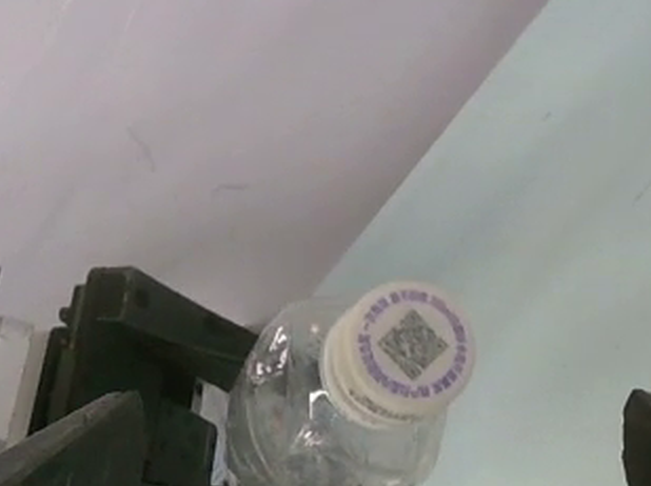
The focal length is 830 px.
Operator: Find the true width of the white cap at x=401, y=350. (Unit: centimetres) Format: JSON
Robot: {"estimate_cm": 3.3}
Operator: Estimate, in the real 3D scene, the distance from the bottle at x=344, y=392 to the white cap at x=401, y=350. (Unit: centimetres) Format: JSON
Robot: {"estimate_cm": 1.6}
